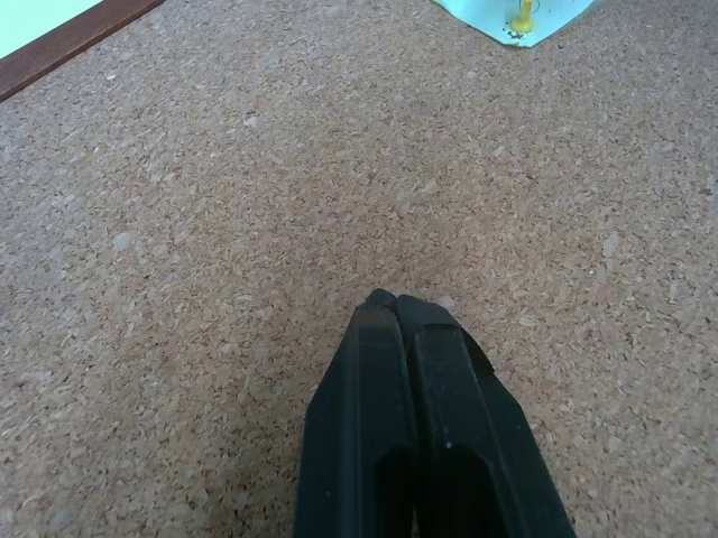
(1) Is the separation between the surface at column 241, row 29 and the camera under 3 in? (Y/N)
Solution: N
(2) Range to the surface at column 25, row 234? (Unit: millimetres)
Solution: approx. 122 mm
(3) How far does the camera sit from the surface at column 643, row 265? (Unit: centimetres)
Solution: approx. 11 cm
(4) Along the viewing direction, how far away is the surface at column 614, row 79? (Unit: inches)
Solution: approx. 6 in
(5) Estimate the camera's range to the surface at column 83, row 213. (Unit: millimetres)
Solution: approx. 125 mm
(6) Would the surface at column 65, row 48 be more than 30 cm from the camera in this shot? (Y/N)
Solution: N
